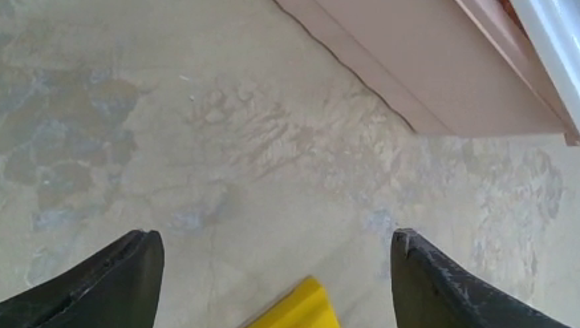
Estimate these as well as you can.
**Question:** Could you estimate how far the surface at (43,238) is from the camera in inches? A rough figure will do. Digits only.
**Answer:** 11

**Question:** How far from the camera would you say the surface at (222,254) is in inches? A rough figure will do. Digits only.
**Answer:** 13

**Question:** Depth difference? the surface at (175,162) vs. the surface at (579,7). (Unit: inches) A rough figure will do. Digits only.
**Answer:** 2

